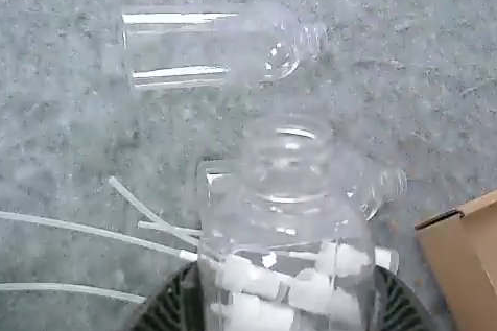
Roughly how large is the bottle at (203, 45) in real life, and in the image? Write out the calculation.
True size ≈ 12.3 cm
Edges: (124, 49), (325, 40)
Size in pixels = √((325 − 124)² + (49 − 40)²) = 201 px
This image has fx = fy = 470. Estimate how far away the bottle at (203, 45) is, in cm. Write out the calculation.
Distance = focal length × true size ÷ size in pixels = 470 × 12.3 ÷ 201 = 28.8 cm
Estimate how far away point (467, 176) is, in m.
0.30
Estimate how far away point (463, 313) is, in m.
0.27
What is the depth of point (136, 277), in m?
0.25
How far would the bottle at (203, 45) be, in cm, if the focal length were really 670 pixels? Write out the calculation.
Distance = focal length × true size ÷ size in pixels = 670 × 12.3 ÷ 201 = 41.0 cm
